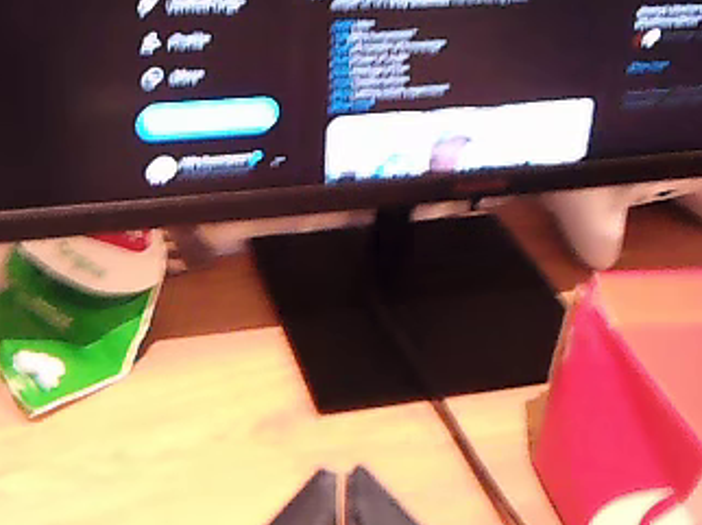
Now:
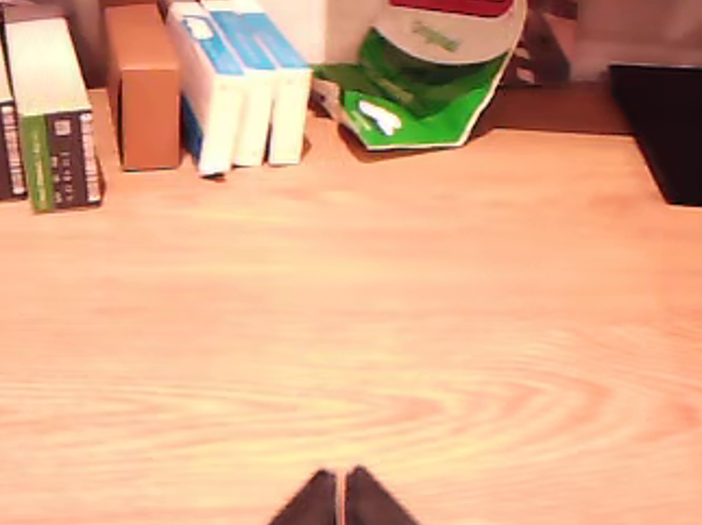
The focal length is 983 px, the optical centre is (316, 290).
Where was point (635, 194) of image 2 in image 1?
[290, 409]
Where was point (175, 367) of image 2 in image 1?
out of view
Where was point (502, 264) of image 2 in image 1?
out of view
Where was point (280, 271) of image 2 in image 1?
out of view
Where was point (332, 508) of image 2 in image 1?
on the gripper
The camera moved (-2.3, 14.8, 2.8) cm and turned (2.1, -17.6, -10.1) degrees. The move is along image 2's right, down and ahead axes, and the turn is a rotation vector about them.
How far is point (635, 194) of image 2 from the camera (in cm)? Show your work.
Same point in image 1: (290, 409)
Lens distortion: small
Corrected for the turn = (290, 409) rotated by (-2.1, 17.6, 10.1) degrees = (573, 472)
Shift in y = 472 - 194 = 278 px
Pixels from centre = 472 - 290 = 182 px
Depth = (focal length * move down - pixels from centre * move ahead) / shift = (983 * 14.8 - 182 * 2.8) / 278 = (14548.4 - 509.6) / 278 = 14038.8 / 278 = 50.5 cm
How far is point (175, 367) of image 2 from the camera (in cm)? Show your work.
Same point in image 1: out of view, so can't triangulate
Depth ≈ 36.2 cm
